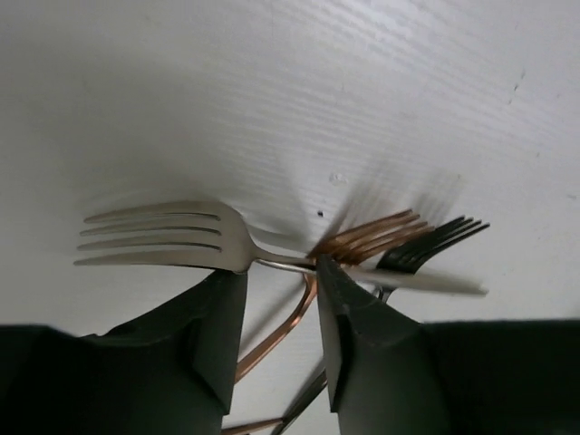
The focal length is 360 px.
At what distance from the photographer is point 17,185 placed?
0.105 m

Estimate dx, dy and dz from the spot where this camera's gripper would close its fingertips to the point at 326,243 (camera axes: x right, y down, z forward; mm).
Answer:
(21, -7, 6)

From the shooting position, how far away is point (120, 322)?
149 millimetres

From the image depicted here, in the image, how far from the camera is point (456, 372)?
3.1cm

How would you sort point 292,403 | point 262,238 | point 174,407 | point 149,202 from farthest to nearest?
point 292,403, point 262,238, point 149,202, point 174,407

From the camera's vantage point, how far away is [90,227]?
12.0 centimetres

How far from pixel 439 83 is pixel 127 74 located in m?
0.104

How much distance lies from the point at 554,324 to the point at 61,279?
5.73 inches

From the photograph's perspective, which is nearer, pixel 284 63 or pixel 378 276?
pixel 284 63

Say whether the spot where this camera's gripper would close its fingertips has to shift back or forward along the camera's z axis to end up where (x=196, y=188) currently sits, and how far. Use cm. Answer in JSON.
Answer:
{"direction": "back", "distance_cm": 2.6}

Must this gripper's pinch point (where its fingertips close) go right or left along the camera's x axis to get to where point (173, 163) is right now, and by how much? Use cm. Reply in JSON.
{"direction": "left", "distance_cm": 3.3}

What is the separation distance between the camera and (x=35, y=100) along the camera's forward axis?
0.307 feet

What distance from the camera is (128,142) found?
107 millimetres

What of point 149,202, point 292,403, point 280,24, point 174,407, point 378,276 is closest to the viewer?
point 174,407

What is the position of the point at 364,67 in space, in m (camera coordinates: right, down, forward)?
(0.024, -0.051, 0.115)

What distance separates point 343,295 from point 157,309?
4.8 centimetres

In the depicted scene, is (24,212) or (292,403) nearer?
(24,212)

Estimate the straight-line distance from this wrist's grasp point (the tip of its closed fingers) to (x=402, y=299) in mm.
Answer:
91

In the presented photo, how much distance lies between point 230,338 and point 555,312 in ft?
0.950

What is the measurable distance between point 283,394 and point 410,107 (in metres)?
0.189

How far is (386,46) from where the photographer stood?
11.3 centimetres

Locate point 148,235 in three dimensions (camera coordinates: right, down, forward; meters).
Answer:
(-0.052, 0.004, 0.126)

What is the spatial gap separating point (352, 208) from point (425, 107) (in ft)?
0.158

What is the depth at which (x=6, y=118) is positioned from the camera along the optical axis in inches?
3.71

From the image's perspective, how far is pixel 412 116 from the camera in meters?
0.132

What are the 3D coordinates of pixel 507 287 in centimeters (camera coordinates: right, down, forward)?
(14.3, 4.3, 23.4)
